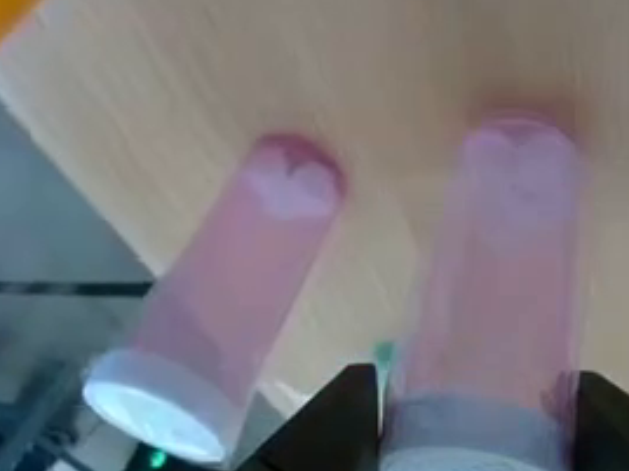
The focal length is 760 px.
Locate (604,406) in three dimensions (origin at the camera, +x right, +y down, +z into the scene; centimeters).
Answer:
(3.4, 2.0, 8.5)

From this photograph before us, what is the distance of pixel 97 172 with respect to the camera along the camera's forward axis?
198mm

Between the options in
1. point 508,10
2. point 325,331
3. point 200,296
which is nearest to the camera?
point 508,10

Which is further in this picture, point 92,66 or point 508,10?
point 92,66

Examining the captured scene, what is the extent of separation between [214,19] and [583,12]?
0.066 metres

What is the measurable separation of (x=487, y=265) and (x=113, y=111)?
103 mm

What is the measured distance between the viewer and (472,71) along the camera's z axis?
127 mm

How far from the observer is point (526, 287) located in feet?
0.331

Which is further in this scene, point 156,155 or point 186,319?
point 156,155

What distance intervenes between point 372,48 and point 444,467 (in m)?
0.075

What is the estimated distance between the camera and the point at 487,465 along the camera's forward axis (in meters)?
0.086

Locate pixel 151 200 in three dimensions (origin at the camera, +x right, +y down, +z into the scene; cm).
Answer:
(-4.0, -0.9, 19.8)

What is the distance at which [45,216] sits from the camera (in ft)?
7.155

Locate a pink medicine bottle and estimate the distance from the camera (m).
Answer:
[491, 291], 0.100 m

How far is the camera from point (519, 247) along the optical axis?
0.106 m

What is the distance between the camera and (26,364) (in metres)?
3.257

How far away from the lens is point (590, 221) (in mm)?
143

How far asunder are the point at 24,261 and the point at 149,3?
2486mm
